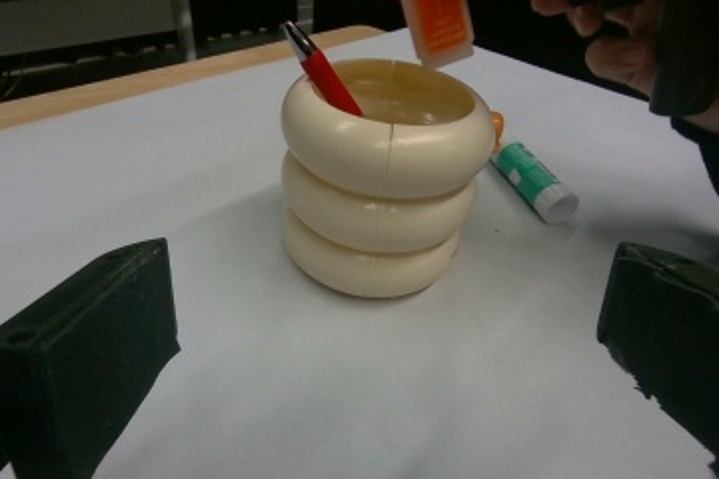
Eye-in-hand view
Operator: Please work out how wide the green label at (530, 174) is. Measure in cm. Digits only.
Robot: 2.3
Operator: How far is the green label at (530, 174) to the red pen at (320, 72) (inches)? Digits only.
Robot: 7.3
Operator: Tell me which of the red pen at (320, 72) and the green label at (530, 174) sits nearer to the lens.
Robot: red pen
